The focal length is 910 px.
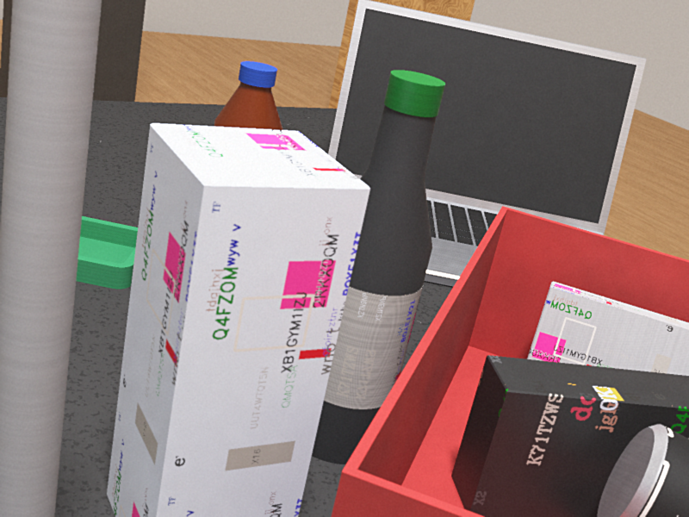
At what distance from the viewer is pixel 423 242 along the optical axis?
1.668 ft

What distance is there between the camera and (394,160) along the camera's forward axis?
19.37 inches

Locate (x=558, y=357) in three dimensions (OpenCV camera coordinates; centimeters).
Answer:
(14.7, 6.8, 62.7)

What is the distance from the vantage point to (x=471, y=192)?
1.019m

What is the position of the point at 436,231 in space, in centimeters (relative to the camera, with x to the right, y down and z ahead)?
(9.3, -2.7, 92.4)

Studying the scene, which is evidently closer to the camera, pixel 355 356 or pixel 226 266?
pixel 226 266

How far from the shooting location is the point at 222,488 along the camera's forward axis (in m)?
0.420

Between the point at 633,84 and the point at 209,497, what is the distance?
0.760 meters

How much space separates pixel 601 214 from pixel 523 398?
1.901ft

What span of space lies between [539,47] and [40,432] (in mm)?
791

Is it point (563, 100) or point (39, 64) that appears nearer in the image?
point (39, 64)

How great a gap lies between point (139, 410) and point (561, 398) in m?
0.225

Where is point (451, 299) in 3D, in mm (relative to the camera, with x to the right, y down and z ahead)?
(60, 23, 508)

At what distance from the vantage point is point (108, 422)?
0.543 meters

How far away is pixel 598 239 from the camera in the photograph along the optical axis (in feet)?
2.179

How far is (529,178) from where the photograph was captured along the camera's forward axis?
101.8cm

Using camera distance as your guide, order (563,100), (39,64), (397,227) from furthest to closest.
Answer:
(563,100)
(397,227)
(39,64)

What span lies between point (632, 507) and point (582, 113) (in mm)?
643

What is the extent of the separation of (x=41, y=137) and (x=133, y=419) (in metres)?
0.186

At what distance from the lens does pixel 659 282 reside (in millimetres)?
660

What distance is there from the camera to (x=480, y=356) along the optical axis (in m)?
0.711

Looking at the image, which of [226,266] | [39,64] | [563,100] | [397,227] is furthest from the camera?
[563,100]

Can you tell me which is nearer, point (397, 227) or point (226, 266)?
point (226, 266)
